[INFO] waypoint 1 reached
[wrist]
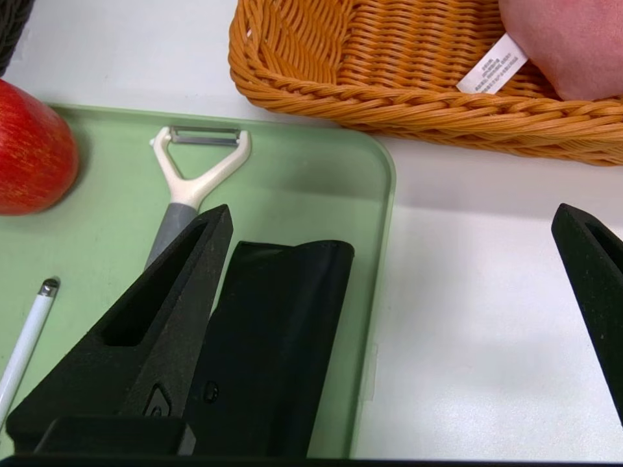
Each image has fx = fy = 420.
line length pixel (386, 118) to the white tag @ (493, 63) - 10.8 centimetres
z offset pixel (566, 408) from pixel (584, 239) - 11.2 centimetres
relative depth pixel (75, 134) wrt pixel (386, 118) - 14.2 centimetres
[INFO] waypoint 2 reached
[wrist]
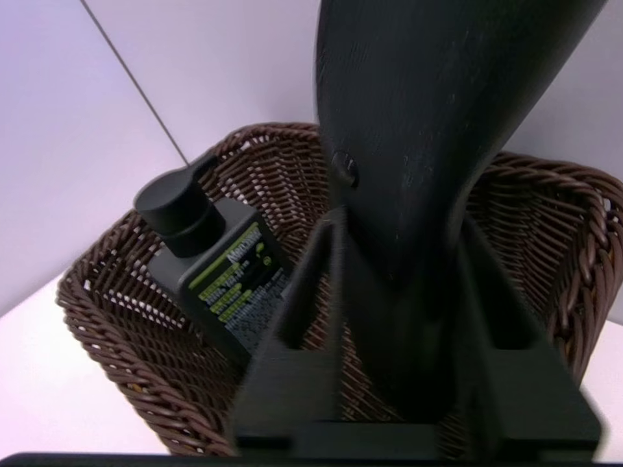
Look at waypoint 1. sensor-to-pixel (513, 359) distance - 22.8 centimetres
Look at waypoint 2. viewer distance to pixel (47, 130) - 44.6 centimetres
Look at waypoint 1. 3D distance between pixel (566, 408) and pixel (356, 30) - 26.9 centimetres
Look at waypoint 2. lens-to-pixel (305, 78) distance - 31.4 centimetres
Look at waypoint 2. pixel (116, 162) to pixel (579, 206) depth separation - 28.6 centimetres
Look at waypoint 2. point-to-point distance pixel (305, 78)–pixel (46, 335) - 36.1 centimetres
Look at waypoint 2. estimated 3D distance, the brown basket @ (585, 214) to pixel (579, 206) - 0.6 centimetres
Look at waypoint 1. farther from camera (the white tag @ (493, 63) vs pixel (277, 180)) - Pixel (277, 180)
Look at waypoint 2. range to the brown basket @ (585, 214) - 20.4 centimetres
